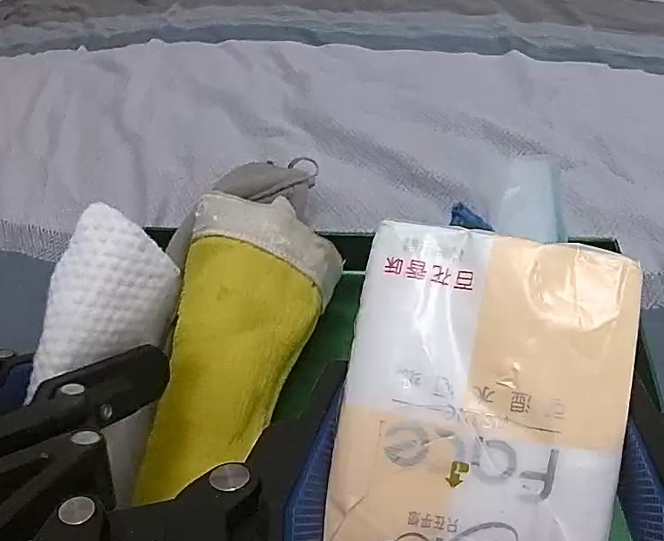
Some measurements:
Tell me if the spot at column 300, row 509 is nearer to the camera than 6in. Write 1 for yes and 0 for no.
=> 1
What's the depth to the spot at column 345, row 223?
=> 12.0in.
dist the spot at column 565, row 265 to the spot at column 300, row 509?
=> 2.5in.
